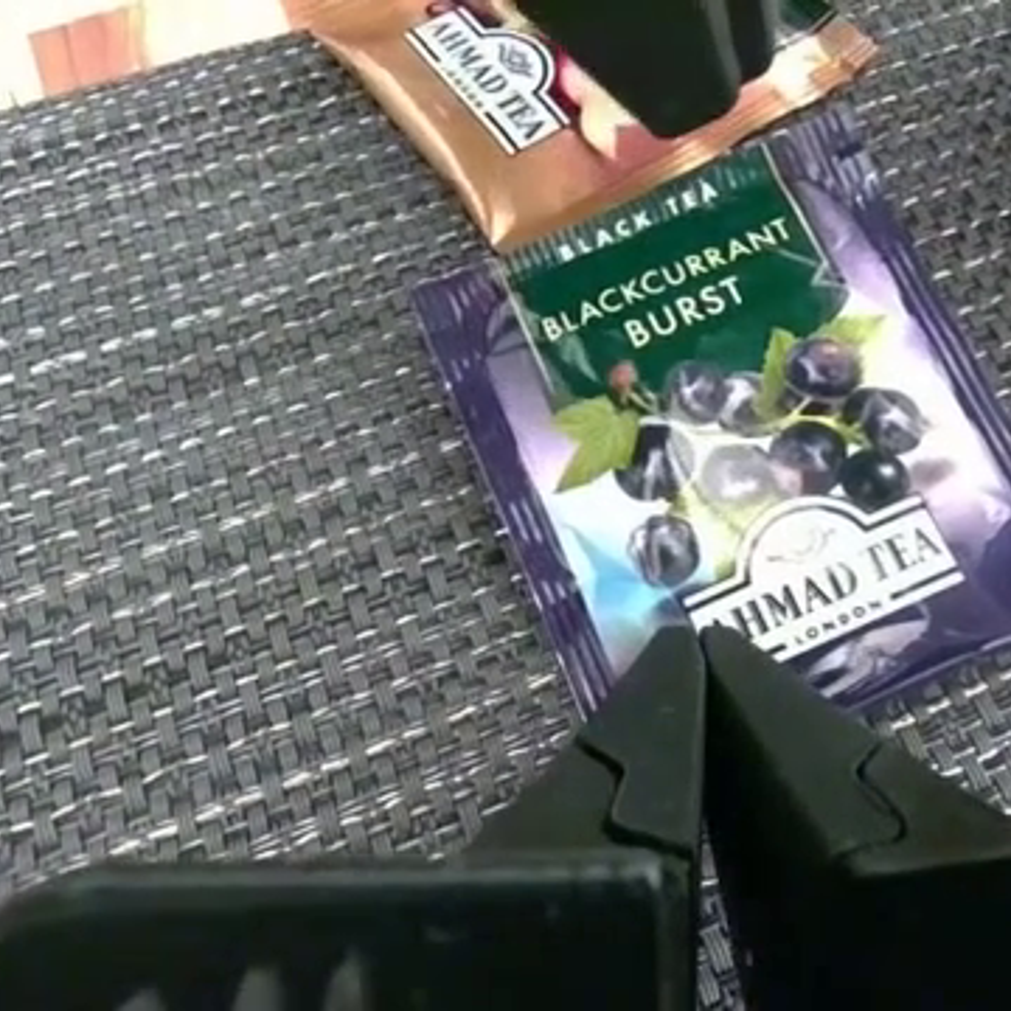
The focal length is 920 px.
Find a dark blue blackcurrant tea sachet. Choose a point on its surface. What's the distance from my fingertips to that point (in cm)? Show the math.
Where the fingertips would meet: pixel (710, 663), depth ≈ 10.9 cm
Dark blue blackcurrant tea sachet: pixel (765, 478), depth ≈ 11.5 cm
Forward = object depth - fingertip depth = 11.5 - 10.9 = 0.6 cm
Right of the fingertips ≈ 0.7 cm
Down from the fingertips ≈ -2.2 cm
Total distance = sqrt(forward^2 + right^2 + down^2) = sqrt(0.6^2 + 0.7^2 + (-2.2)^2) = 2.4 cm
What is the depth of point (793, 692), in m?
0.087
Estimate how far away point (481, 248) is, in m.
0.130
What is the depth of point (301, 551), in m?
0.112
